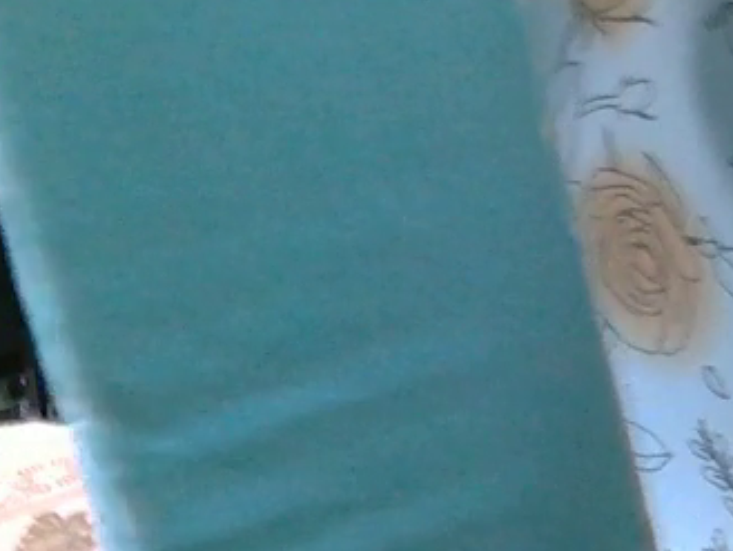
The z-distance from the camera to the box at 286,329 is 0.058 m.
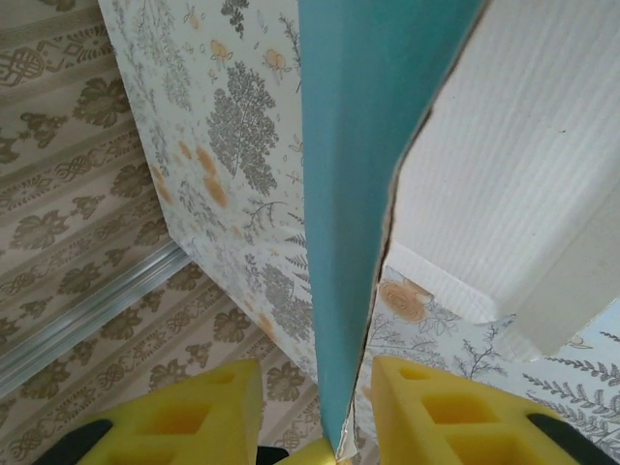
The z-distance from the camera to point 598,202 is 0.150 m.
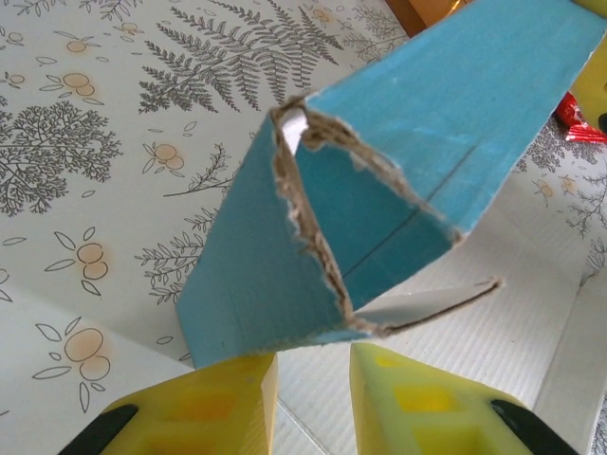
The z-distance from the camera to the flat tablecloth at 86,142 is 0.174 m.
